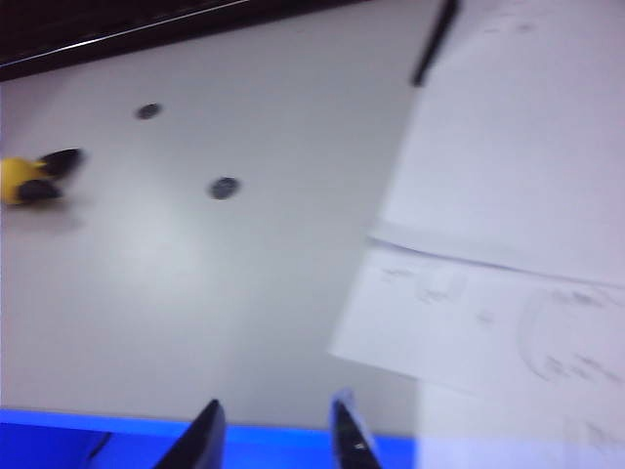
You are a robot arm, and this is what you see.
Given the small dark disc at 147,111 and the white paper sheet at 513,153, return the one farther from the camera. It would be the small dark disc.
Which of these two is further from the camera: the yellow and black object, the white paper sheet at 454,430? I think the yellow and black object.
